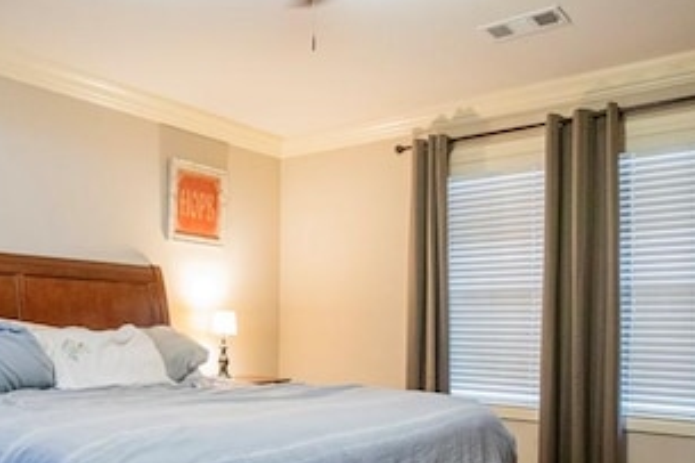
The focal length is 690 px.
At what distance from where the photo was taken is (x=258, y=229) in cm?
530

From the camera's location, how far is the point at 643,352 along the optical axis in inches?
164

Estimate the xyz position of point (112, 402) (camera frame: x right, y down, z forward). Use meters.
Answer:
(-0.88, 0.64, 2.42)

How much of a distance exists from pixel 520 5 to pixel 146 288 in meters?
2.46

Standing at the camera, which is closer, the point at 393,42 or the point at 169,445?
the point at 169,445

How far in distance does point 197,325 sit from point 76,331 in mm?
1564

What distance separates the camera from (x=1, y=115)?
3.51m

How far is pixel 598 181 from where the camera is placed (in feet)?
14.2

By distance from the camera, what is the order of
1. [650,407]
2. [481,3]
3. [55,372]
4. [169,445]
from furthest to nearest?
[650,407] → [481,3] → [55,372] → [169,445]

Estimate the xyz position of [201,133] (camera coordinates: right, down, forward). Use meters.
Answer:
(-1.03, -0.68, 4.82)

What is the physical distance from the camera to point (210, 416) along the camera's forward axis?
7.05 ft

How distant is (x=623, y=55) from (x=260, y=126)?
2.26 meters

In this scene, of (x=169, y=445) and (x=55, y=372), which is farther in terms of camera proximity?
(x=55, y=372)

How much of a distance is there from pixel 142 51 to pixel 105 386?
1.80m

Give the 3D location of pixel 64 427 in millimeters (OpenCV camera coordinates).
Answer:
(-788, 545, 1769)

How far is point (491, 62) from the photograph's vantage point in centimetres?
417

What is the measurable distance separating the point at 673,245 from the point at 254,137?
2765mm

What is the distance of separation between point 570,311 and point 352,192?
5.68 ft

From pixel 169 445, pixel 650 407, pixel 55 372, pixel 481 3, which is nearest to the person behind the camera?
pixel 169 445

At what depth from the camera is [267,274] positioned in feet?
17.5

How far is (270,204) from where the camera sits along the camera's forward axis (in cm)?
544

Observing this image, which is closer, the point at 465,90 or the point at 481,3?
the point at 481,3

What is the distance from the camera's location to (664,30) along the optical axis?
3.90m
